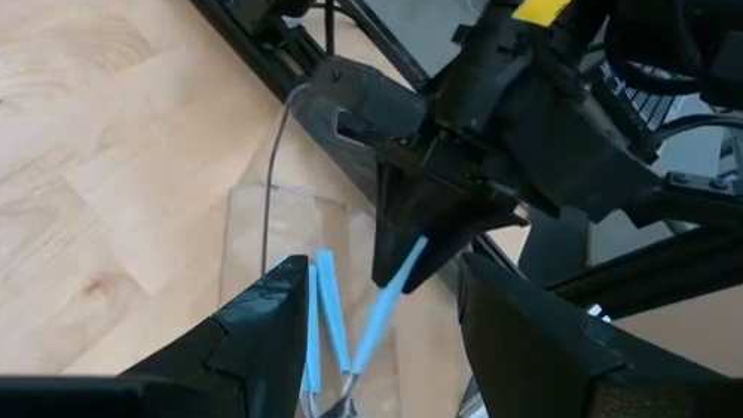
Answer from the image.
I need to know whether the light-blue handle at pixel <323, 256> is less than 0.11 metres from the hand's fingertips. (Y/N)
N
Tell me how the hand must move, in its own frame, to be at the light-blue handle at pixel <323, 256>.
left 0.018 metres, down 0.115 metres, forward 0.236 metres
